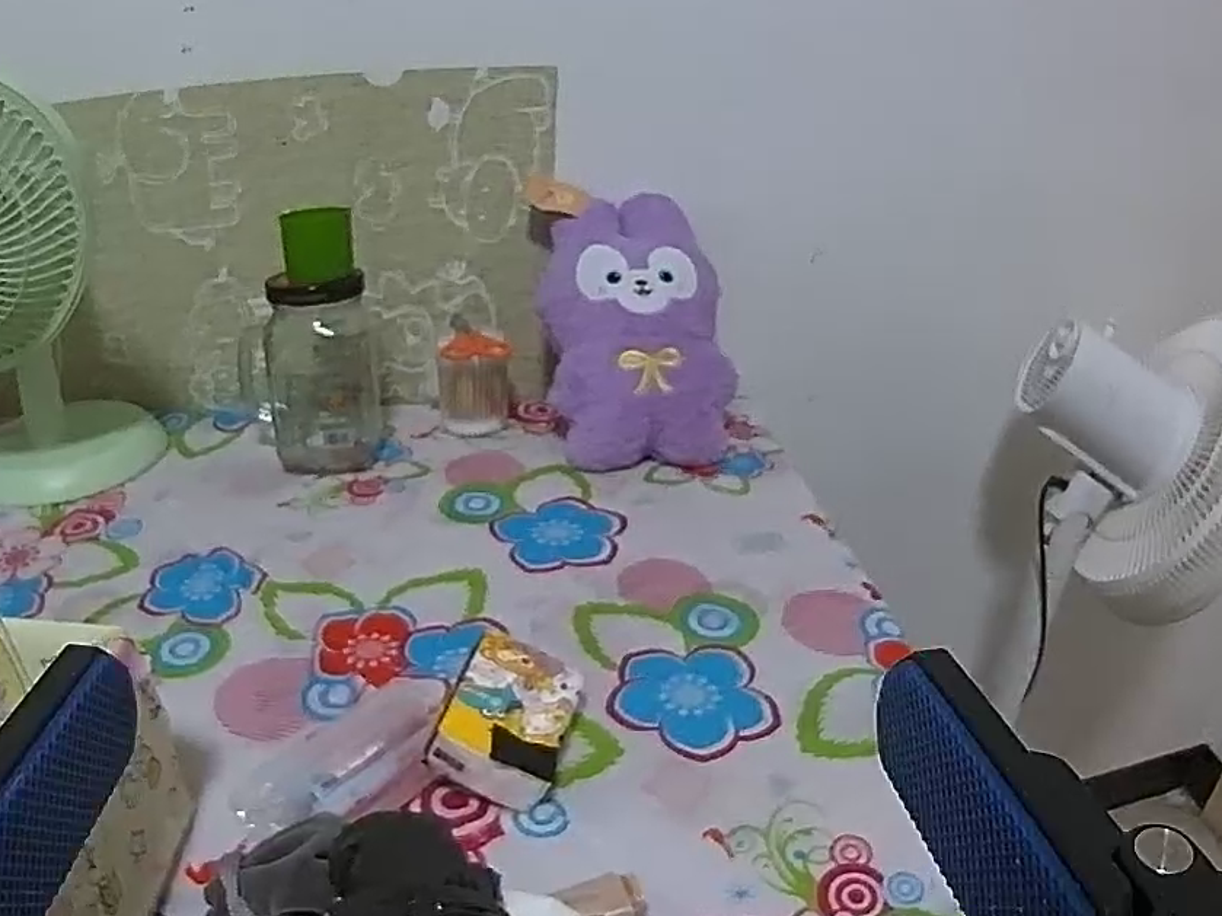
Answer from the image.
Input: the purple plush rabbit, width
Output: ~12.0 centimetres
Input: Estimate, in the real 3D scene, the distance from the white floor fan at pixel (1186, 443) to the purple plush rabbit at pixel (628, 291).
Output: ~49.4 centimetres
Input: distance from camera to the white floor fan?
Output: ~58.8 centimetres
